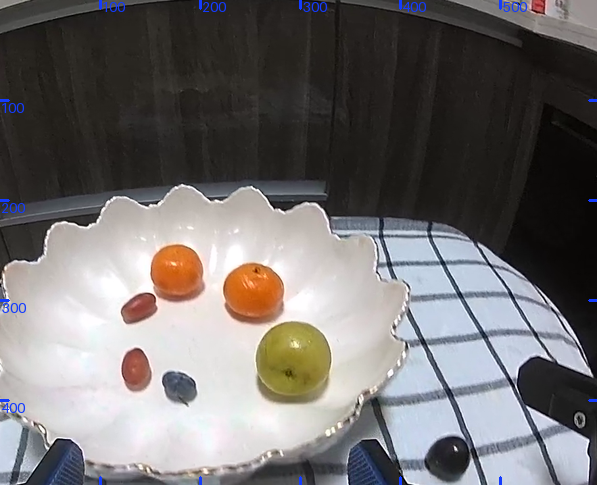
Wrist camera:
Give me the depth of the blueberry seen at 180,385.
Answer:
240 millimeters
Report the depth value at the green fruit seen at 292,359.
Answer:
242 millimeters
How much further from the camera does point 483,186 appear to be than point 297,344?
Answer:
532 millimeters
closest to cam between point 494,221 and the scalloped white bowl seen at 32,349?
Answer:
the scalloped white bowl seen at 32,349
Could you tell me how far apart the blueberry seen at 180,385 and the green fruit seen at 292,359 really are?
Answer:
73 millimeters
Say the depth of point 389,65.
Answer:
628 millimeters
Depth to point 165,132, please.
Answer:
615 millimeters
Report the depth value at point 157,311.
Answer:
317 millimeters
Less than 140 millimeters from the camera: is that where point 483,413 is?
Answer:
no
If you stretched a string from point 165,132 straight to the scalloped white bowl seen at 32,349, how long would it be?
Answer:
456 millimeters
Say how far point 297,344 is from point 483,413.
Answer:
154 millimeters
